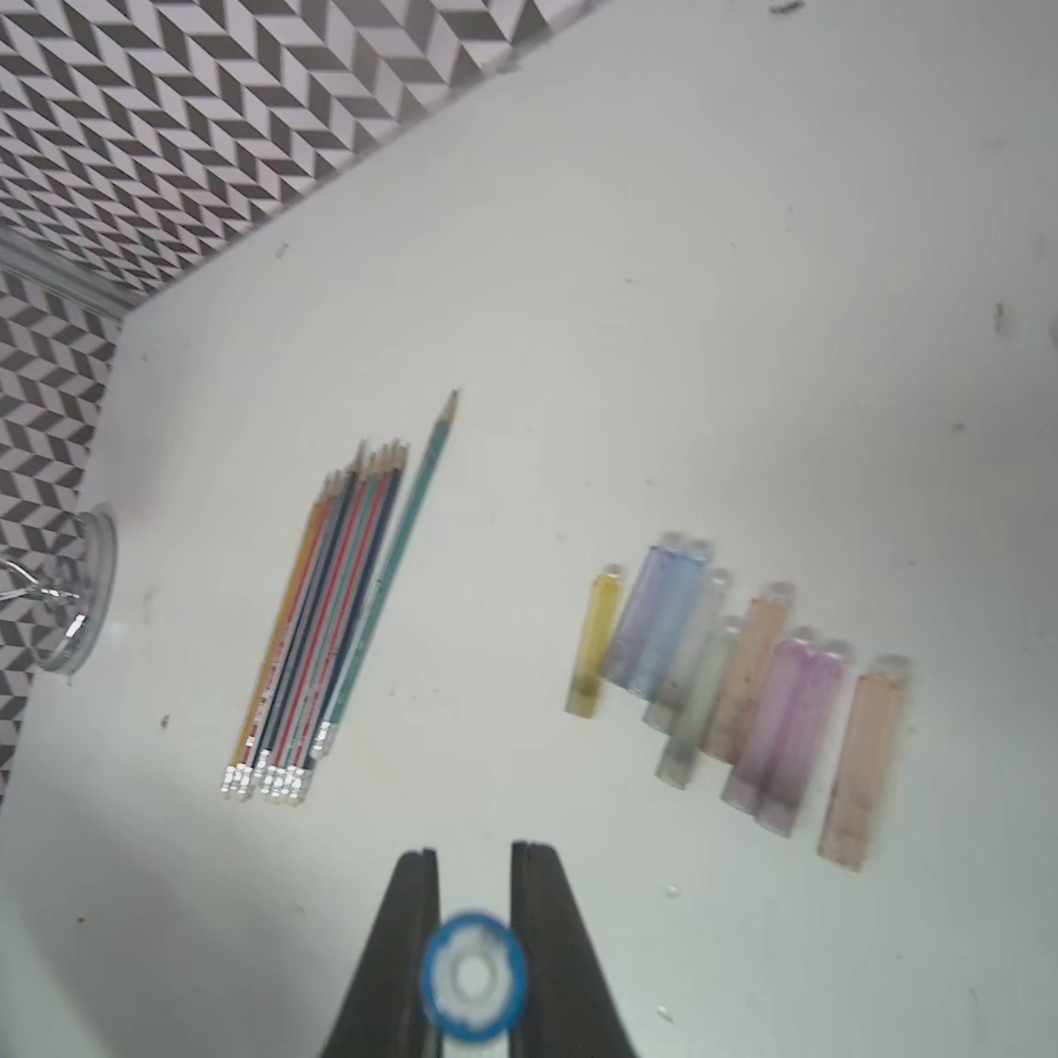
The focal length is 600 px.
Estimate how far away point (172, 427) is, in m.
0.538
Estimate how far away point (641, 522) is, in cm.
22.5
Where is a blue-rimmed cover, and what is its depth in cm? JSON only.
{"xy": [471, 978], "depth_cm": 6.7}
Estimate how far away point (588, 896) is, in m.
0.206
